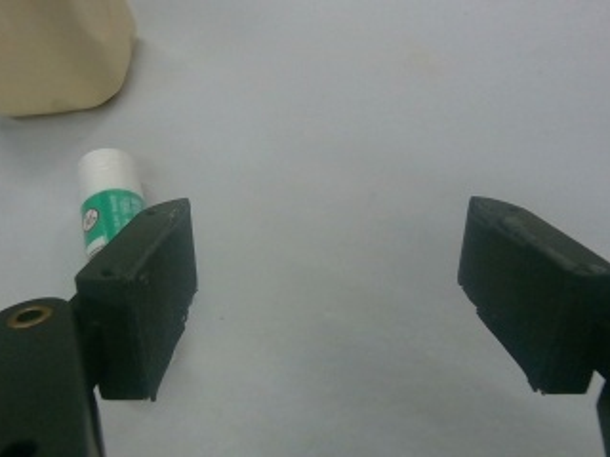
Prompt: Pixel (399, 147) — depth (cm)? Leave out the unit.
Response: 19.7

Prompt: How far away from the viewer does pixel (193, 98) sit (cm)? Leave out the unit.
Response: 22.7

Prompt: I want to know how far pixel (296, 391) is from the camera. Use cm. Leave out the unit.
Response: 14.2

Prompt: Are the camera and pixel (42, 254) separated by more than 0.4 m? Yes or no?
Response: No.

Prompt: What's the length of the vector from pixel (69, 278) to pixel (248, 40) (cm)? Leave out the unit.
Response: 16.9

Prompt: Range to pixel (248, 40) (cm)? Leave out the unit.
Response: 25.0

